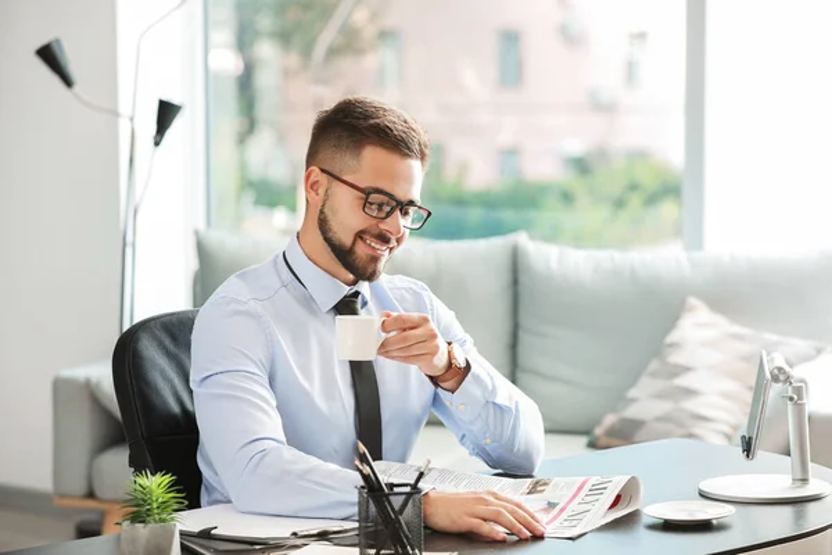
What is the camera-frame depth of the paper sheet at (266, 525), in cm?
249.3
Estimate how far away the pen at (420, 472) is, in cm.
227.5
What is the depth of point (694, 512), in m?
2.491
